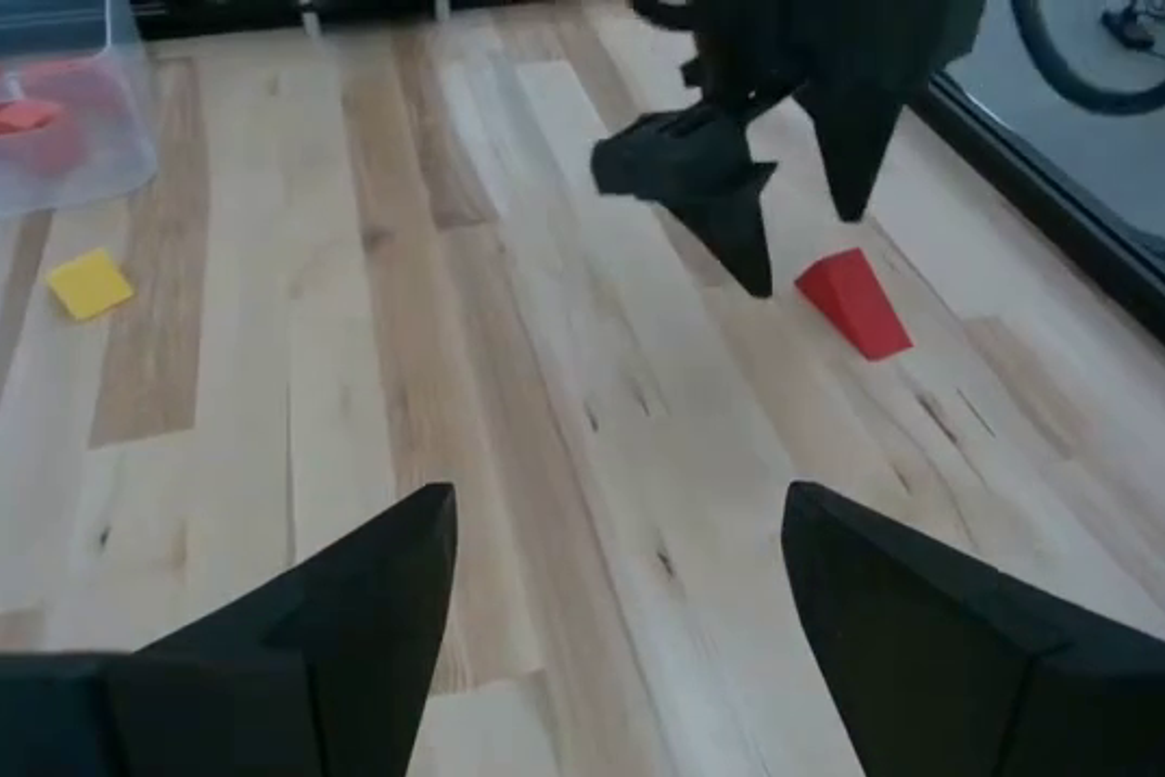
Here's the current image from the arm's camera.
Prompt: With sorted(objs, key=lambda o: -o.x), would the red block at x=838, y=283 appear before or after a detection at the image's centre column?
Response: before

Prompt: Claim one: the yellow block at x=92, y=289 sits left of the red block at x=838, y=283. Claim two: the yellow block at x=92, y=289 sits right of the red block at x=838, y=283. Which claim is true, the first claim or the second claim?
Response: the first claim

